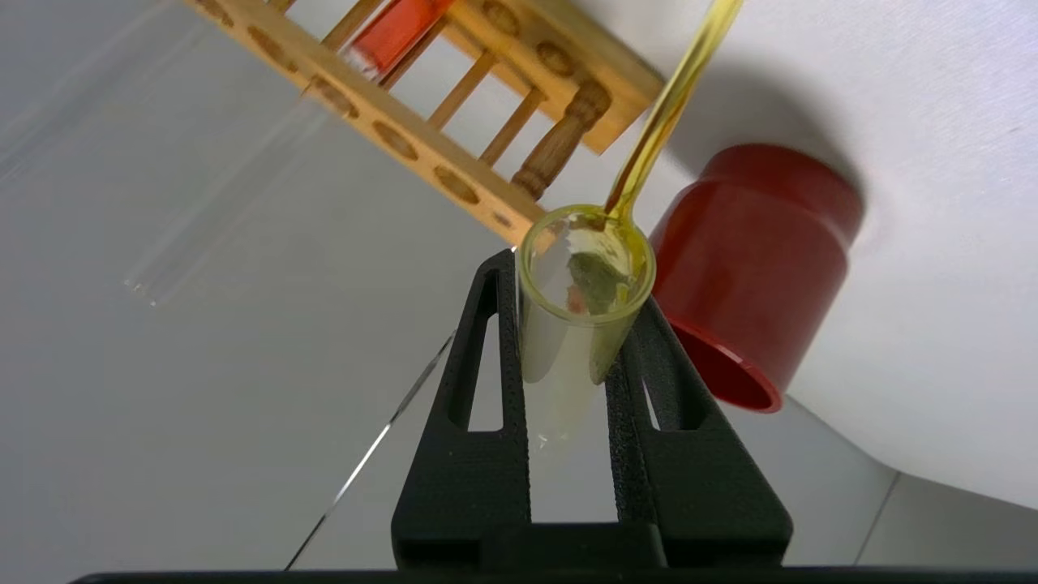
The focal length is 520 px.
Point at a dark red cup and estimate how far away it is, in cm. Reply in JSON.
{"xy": [755, 232], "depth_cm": 19.7}
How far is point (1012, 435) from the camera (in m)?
0.299
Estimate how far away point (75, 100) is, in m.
0.378
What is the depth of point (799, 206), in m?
0.198
